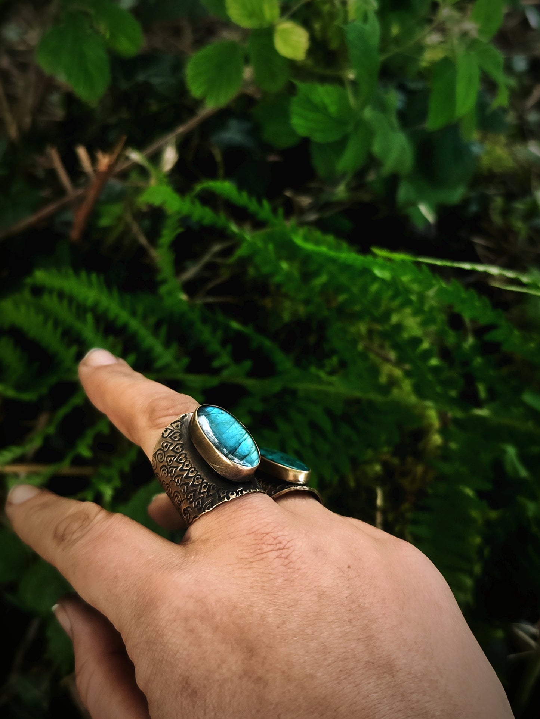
Can you estimate how long the gemstone bezel setting seen at (219, 445) is?
=> 2.0cm, roughly.
Please work out how wide the gemstone bezel setting seen at (219, 445) is.
=> My estimate is 1.2cm.
Width across the ring seen at (205, 461), please.
=> Roughly 2.6cm.
how long the blue labradorite stone seen at (228, 436) is?
=> My estimate is 2.0cm.
